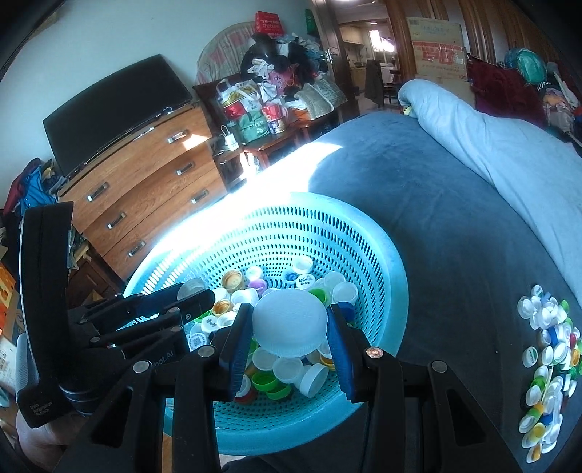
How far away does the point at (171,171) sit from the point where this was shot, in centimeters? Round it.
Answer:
Looks like 95 centimeters.
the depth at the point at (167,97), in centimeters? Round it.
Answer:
I'd estimate 95 centimeters.
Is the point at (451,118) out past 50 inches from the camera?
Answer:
no
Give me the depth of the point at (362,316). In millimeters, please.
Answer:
Somewhere near 245 millimeters.
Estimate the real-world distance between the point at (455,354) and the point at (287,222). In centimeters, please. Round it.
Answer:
Straight line: 31 centimeters.
